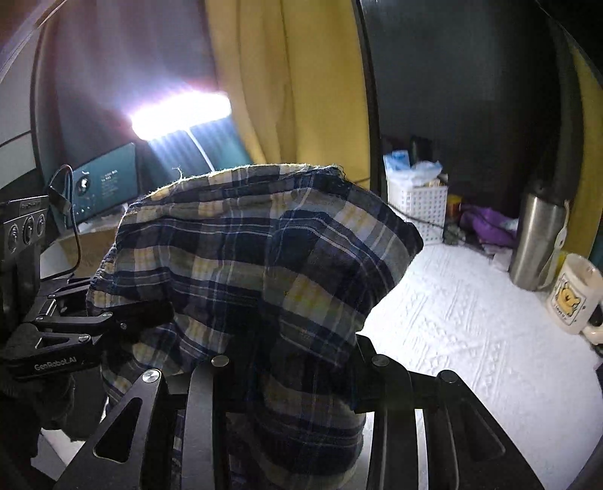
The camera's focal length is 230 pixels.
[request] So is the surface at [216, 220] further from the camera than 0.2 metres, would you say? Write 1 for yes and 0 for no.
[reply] 0
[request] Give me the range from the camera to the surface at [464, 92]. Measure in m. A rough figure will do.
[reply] 0.31 metres
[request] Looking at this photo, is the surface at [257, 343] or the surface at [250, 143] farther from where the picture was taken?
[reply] The surface at [250, 143]
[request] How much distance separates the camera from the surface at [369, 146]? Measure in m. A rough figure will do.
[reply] 0.39 metres
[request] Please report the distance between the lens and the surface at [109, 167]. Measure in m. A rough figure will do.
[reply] 0.40 metres
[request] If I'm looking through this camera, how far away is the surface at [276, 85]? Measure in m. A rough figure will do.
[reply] 0.34 metres
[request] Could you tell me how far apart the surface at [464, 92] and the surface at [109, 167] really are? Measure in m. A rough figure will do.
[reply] 0.84 metres
